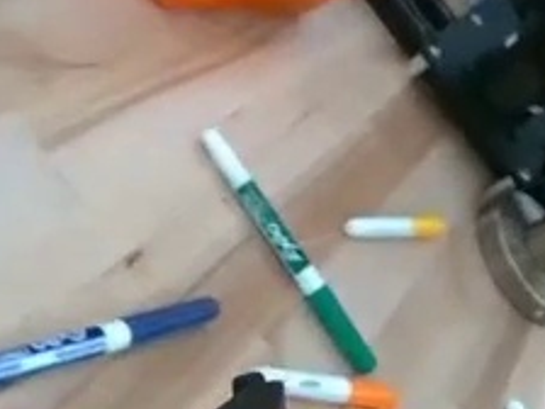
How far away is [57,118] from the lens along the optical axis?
33.2cm

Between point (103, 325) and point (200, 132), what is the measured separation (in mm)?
122

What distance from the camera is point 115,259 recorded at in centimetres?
31.5

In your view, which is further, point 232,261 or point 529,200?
point 529,200

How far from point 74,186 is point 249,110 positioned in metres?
0.125

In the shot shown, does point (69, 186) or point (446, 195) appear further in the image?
point (446, 195)

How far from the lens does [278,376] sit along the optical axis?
1.071 ft

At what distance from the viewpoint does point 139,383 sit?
0.291 meters

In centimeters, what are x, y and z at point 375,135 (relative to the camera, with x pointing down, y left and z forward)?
(-4.2, -6.5, 49.1)

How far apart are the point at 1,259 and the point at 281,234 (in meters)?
0.133

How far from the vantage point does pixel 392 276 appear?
42.7 cm

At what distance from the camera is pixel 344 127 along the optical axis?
0.468m

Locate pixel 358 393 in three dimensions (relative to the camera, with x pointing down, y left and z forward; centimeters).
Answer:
(8.6, -3.9, 35.0)

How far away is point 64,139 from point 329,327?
0.143 metres

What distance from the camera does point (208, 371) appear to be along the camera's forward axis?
0.314m

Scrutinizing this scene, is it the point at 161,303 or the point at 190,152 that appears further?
the point at 190,152

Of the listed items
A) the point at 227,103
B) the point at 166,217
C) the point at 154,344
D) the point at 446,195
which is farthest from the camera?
the point at 446,195

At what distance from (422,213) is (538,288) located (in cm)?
9.8

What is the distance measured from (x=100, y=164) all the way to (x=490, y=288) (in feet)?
0.884

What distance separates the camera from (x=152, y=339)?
0.997 feet

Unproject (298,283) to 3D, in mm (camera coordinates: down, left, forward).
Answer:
(38, -13, 372)

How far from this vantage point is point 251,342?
33.8cm

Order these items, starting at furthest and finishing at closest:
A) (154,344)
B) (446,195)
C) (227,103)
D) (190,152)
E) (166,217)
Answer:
1. (446,195)
2. (227,103)
3. (190,152)
4. (166,217)
5. (154,344)
